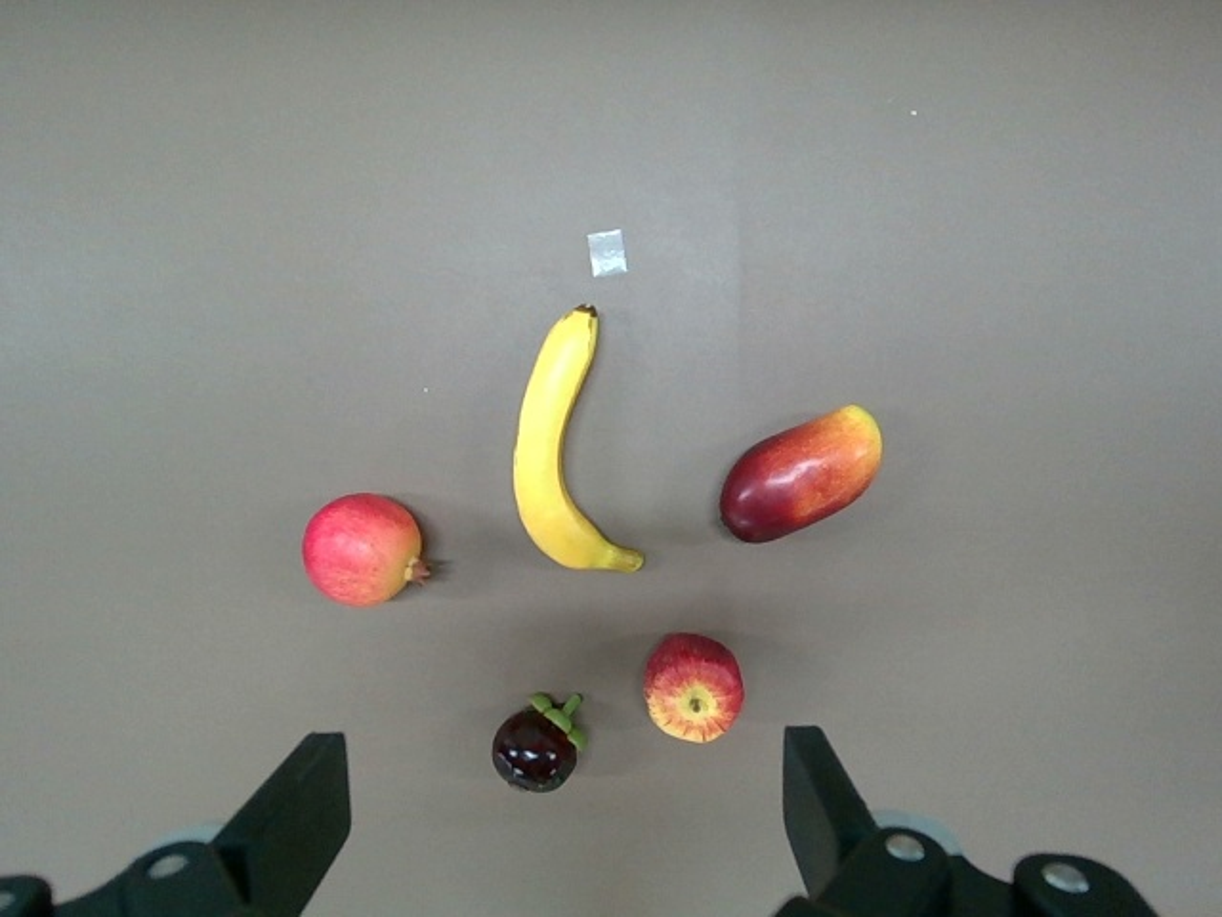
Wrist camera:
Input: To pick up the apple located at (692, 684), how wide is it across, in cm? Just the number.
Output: 6.6
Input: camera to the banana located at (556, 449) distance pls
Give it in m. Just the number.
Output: 0.514
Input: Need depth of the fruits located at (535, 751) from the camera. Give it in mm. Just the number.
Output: 517
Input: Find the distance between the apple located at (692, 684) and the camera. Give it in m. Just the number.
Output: 0.487
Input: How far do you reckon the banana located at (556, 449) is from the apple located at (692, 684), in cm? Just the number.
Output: 18.2
